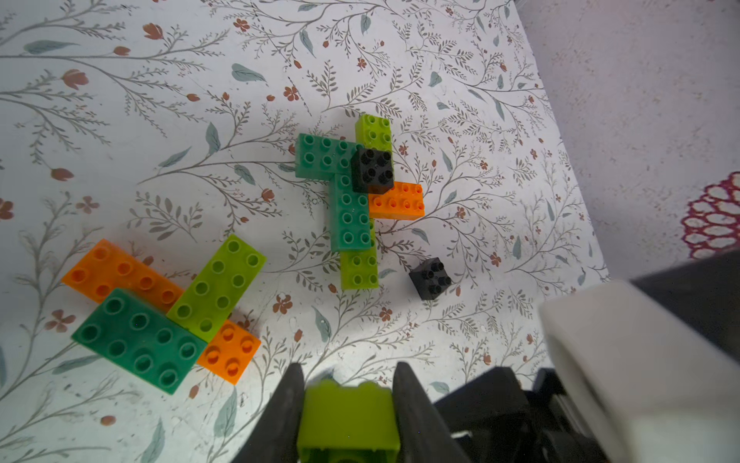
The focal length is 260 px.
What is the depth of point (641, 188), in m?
0.45
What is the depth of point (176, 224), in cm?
21.2
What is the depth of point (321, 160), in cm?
23.4
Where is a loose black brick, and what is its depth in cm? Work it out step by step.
Pixel: (431, 278)
Endpoints: (415, 287), (445, 271)
Size in pixels = √((445 - 415)² + (287 - 271)²) = 34 px
Physical size ≈ 3.8 cm
Depth = focal length × physical size / size in pixels = 260 × 3.8 / 34 = 29.1 cm
